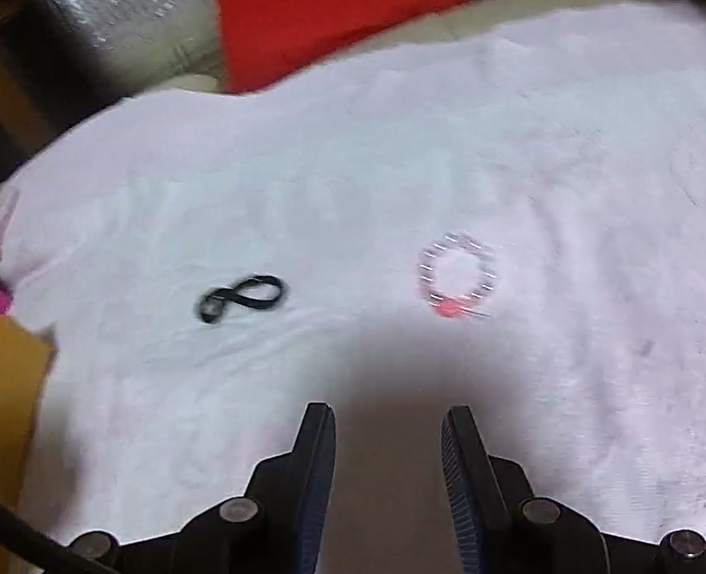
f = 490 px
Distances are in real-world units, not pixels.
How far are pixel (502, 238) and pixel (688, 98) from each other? ~183 mm
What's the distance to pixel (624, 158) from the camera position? ~258 mm
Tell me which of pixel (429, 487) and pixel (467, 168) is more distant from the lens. Pixel (467, 168)
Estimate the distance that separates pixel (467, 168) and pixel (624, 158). ~103 mm
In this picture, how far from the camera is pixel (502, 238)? ~260 mm
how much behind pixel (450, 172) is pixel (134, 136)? ~286 mm
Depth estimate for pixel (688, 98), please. ~264 mm
